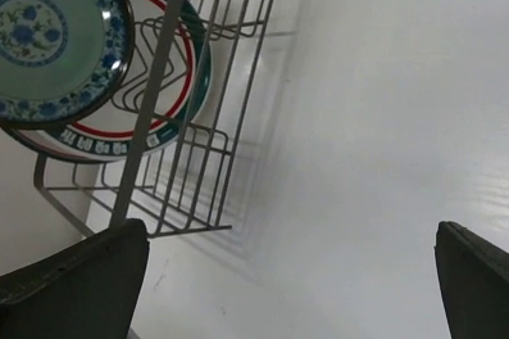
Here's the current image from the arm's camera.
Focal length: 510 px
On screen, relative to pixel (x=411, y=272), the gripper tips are higher.
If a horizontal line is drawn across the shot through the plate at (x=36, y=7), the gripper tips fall below it.
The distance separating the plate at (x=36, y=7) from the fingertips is 327 mm.
